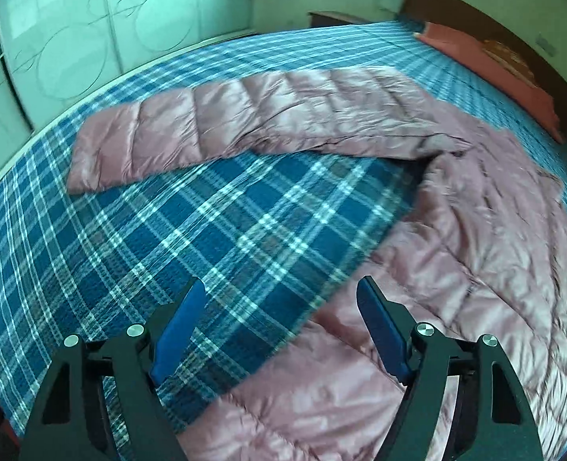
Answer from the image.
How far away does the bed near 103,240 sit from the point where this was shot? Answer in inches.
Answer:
~6.1 in.
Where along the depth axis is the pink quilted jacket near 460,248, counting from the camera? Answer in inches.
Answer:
~6.5 in.
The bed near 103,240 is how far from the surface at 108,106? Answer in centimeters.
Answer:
~20.6 cm.
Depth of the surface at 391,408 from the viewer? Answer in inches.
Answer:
~4.2 in.
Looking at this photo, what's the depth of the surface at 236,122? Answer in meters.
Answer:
~0.219 m.
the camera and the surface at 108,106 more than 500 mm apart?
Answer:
No.
